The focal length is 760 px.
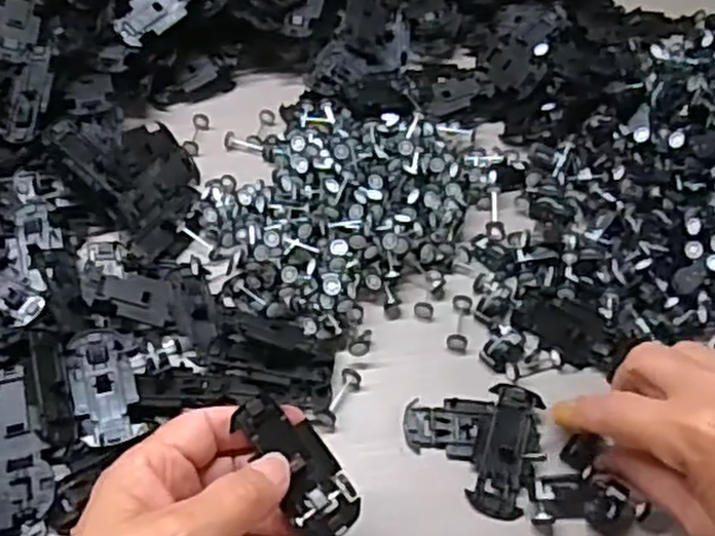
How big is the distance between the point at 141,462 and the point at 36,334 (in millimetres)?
128

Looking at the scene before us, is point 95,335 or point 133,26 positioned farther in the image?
point 133,26

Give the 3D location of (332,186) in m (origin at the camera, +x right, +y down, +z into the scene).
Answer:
(-0.015, -0.046, 0.433)

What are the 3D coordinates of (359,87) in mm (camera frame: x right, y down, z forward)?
(0, -120, 513)

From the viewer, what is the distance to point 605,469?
0.370m

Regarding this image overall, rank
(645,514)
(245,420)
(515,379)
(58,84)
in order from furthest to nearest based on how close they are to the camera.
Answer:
(58,84) → (515,379) → (645,514) → (245,420)

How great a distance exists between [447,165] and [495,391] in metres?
0.148

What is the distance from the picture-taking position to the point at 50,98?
45.4 cm

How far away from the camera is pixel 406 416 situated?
386mm

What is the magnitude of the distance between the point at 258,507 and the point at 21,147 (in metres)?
0.292

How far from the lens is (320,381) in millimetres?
385

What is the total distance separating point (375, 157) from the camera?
1.484ft

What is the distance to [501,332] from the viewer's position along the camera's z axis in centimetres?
41.8

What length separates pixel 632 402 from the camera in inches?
13.07

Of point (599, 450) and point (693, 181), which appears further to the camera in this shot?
point (693, 181)

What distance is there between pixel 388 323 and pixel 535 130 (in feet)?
0.586

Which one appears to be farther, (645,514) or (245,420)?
(645,514)

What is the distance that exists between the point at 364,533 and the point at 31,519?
0.152 m

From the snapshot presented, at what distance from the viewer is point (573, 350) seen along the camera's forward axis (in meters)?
0.414

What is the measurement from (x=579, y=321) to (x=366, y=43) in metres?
0.252

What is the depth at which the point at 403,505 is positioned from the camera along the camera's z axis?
1.179 ft

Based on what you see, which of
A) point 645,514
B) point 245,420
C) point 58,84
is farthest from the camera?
point 58,84

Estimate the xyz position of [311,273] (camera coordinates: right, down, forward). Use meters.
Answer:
(-0.025, 0.003, 0.409)
